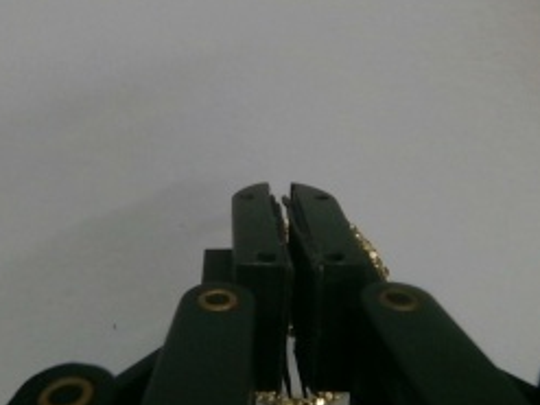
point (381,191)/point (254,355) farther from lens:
point (381,191)
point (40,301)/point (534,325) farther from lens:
point (534,325)
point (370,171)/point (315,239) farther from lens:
point (370,171)
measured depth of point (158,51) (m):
0.17
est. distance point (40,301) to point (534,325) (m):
0.15
